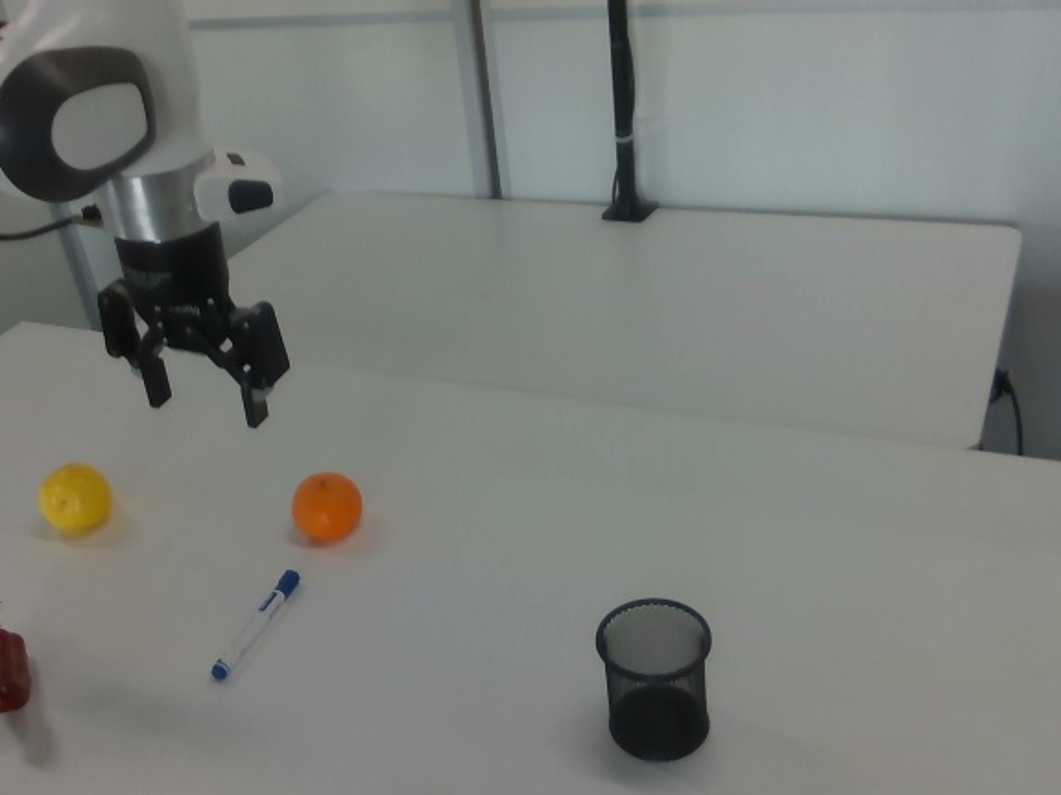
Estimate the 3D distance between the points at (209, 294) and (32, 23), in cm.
22.0
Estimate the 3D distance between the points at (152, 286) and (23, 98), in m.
0.18
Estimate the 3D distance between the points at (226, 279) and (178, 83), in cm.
15.3
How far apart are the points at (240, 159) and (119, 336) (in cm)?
18.0
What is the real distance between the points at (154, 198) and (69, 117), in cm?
10.7
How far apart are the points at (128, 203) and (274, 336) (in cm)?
14.6
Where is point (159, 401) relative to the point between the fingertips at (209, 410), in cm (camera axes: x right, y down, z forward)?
-4.3, -0.8, 0.8
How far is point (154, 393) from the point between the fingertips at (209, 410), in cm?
4.7
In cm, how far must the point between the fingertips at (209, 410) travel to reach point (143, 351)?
7.2
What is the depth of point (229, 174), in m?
0.78
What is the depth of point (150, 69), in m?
0.71
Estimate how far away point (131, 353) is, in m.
0.90
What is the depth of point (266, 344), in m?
0.84
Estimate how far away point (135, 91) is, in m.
0.69
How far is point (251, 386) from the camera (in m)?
0.86
